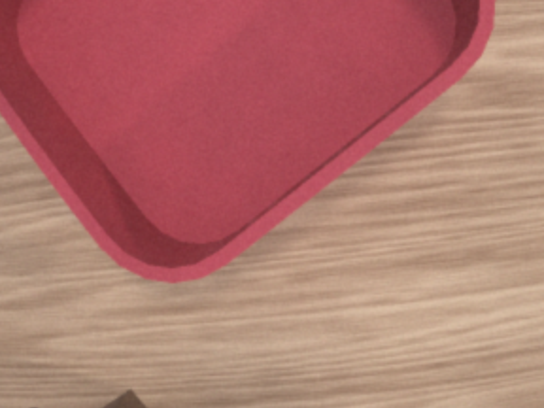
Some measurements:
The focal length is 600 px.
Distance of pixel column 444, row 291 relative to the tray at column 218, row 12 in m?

About 0.116 metres.

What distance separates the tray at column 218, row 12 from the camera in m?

About 0.185 metres.

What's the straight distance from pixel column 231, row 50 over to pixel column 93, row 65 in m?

About 0.047 metres.

